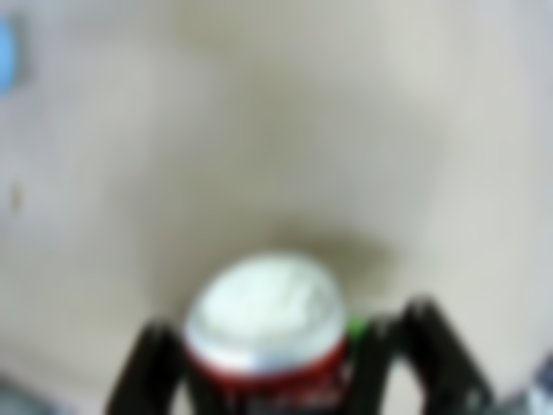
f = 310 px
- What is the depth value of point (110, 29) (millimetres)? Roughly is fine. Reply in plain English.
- Measured from the camera, point (110, 29) is 80 millimeters away.
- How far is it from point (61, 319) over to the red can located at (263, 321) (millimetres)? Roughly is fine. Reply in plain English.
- The straight-line distance between point (61, 319) and the red can located at (263, 321) is 111 millimeters.
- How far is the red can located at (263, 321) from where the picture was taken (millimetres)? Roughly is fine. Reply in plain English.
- The range from the camera to the red can located at (263, 321) is 91 millimeters.
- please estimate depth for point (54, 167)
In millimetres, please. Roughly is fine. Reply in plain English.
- Looking through the camera, point (54, 167) is about 96 millimeters away.
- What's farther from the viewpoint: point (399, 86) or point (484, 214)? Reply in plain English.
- Of point (399, 86) and point (484, 214), the more distant from the viewpoint is point (484, 214).
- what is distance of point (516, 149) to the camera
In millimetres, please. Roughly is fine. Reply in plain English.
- The estimated depth of point (516, 149) from the camera is 122 millimeters.
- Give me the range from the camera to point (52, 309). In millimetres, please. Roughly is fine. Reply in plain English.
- The distance from the camera to point (52, 309) is 121 millimeters.
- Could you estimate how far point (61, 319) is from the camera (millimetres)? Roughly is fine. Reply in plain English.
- The distance between the lens and point (61, 319) is 125 millimeters.
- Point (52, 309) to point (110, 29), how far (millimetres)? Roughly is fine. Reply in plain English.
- The straight-line distance between point (52, 309) and point (110, 29) is 129 millimeters.
